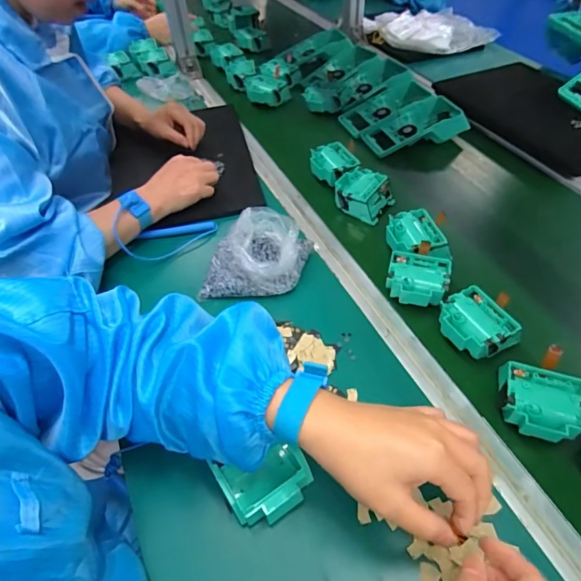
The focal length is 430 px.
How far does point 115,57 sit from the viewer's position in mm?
1040

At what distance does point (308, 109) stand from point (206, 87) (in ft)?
0.85

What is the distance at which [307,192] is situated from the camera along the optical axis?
811 millimetres

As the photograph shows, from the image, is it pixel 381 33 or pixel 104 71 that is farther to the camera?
pixel 381 33

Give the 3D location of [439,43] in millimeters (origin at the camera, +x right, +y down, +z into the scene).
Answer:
(380, -625, 1074)

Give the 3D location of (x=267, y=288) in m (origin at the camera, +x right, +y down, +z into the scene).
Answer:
(-0.027, -0.002, 0.534)

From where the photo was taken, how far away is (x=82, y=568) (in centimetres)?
28.4

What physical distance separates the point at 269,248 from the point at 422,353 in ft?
0.82

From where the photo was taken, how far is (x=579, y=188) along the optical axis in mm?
698

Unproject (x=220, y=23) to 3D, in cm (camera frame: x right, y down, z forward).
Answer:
(-20.1, -78.4, 127.7)

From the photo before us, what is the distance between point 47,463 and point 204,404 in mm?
113

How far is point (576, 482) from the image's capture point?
389 mm

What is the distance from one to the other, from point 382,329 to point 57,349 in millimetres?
343

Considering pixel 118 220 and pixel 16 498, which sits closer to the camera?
pixel 16 498

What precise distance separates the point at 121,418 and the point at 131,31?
1.13 m

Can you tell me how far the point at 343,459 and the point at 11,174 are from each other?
1.496ft

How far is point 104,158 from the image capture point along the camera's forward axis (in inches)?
25.44

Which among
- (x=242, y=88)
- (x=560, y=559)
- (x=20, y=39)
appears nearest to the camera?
(x=560, y=559)

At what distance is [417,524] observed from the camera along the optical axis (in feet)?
0.94

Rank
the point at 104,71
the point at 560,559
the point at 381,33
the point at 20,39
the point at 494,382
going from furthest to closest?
1. the point at 381,33
2. the point at 104,71
3. the point at 20,39
4. the point at 494,382
5. the point at 560,559

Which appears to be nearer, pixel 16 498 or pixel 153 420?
pixel 16 498

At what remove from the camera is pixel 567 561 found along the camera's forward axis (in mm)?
336

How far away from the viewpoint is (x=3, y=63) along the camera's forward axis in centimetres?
47.9
